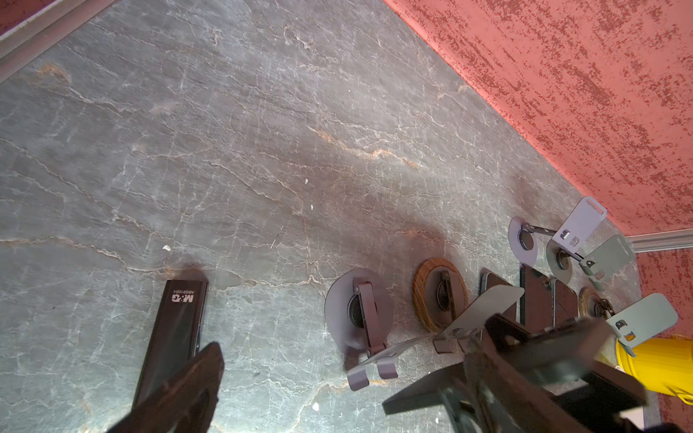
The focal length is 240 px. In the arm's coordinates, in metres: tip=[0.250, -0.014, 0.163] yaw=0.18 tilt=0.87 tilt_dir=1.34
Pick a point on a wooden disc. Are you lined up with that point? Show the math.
Wooden disc: at (431, 263)
Where the gripper would land, going straight down: (268, 322)
Gap right in the picture: about 0.204 m
Gap up in the picture: about 0.059 m
Picture right, in the arm's axes = (cos(yaw), sin(yaw)) = (cos(0.18), sin(0.18)) = (0.984, 0.179)
Picture up, in the arm's axes = (-sin(yaw), cos(yaw)) = (-0.179, 0.984)
Move = gap right * picture right + gap up * picture up = 0.204 * (0.984, 0.179) + 0.059 * (-0.179, 0.984) = (0.190, 0.095) m
Target = tip + move = (0.250, -0.014) + (0.190, 0.095) = (0.440, 0.081) m
Length of the move = sqrt(0.190^2 + 0.095^2) = 0.212 m
Lined up (within 0.02 m)? 0.212 >= 0.02, so no
